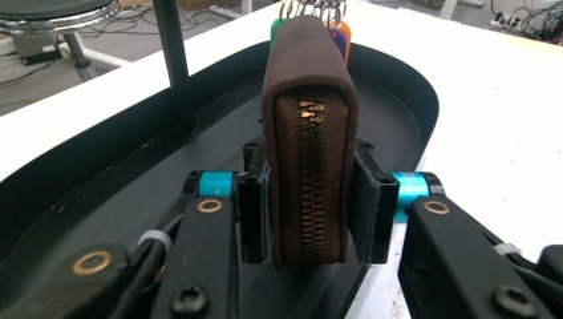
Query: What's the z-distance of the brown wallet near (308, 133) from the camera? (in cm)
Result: Approximately 8.0 cm
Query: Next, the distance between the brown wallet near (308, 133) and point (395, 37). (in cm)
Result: Approximately 32.6 cm
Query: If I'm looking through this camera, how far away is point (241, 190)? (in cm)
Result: Approximately 8.1 cm
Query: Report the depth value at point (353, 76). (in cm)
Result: Approximately 25.7 cm
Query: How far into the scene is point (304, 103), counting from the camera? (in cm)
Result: Approximately 7.8 cm
